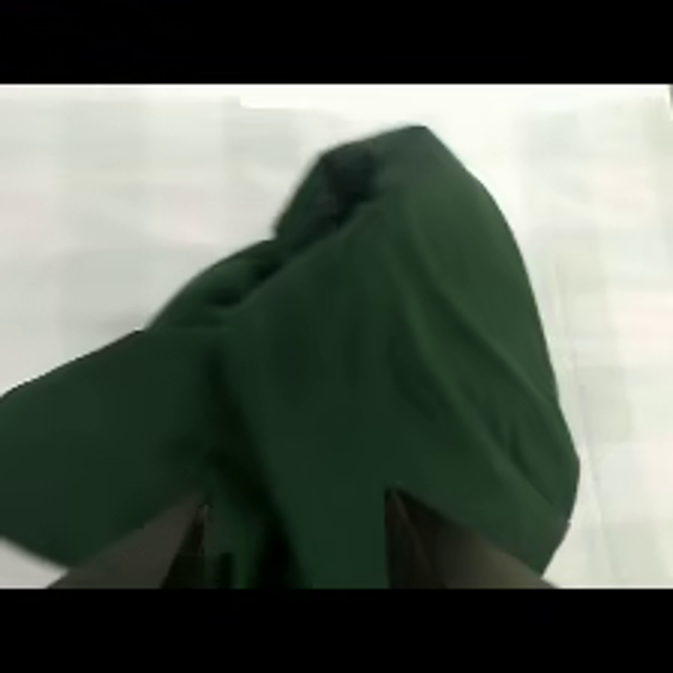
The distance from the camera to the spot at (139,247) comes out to 33.8cm.
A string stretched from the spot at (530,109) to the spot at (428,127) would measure 6.6cm.
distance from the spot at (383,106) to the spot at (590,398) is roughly 19.3cm
